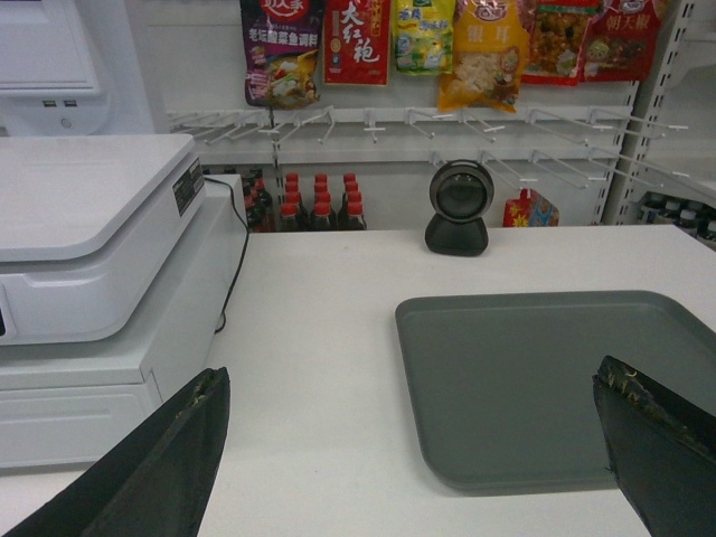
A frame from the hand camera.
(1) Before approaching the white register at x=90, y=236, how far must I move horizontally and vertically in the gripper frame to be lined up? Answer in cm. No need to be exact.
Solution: Left: 18 cm; down: 5 cm.
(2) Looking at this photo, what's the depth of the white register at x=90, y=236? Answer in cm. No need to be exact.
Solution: 28 cm.
